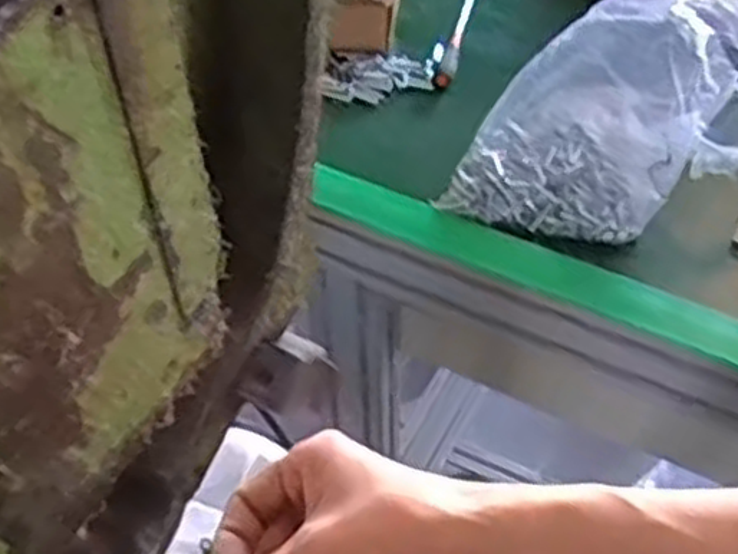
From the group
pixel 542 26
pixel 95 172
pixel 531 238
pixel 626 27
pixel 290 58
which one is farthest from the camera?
pixel 542 26

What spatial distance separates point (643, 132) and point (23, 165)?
2.274ft

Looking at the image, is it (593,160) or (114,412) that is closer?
(114,412)

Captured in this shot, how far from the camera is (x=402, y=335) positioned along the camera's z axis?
3.133 ft

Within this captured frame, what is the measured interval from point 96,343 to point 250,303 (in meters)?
0.09

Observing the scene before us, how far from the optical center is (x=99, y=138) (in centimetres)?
18.5

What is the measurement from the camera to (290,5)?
0.818 ft

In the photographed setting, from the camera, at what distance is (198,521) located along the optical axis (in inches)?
25.82

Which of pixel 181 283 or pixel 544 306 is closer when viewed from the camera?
pixel 181 283

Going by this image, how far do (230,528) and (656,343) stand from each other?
425 mm

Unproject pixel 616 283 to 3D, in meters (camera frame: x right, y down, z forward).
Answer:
(0.191, 0.005, 0.760)

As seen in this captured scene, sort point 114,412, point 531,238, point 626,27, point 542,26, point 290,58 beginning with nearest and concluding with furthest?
point 114,412
point 290,58
point 626,27
point 531,238
point 542,26

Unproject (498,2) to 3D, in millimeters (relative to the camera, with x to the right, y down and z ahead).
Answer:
(132, -279, 1006)

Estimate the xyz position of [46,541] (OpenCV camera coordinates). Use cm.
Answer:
(-6.9, 5.6, 21.5)

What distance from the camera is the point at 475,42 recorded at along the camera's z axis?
3.123ft

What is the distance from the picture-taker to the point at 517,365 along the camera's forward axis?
88.2cm

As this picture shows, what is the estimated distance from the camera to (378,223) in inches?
31.89

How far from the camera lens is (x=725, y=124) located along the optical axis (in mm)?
760

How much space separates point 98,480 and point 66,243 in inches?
2.62

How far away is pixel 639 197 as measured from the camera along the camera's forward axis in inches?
30.96

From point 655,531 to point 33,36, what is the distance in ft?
1.01

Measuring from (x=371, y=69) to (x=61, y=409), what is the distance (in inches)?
30.41

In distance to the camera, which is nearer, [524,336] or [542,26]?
[524,336]
